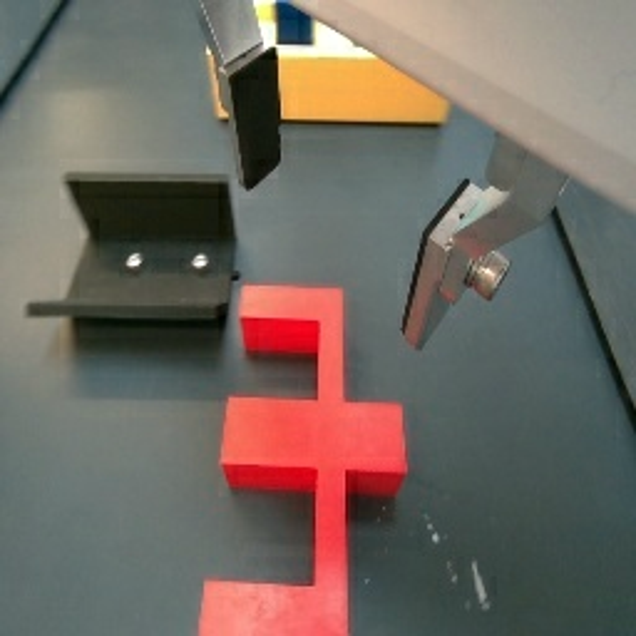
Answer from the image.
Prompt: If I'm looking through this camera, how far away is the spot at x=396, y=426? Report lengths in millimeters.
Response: 218 millimeters.

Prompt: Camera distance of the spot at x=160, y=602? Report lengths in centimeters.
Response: 20.4 centimeters.

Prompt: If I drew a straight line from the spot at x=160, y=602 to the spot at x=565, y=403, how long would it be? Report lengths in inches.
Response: 10.5 inches.

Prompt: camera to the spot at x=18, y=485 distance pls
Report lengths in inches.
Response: 9.0 inches.

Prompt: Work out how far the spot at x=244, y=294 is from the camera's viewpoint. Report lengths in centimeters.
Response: 25.8 centimeters.

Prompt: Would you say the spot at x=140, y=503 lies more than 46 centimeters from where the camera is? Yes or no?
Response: No.

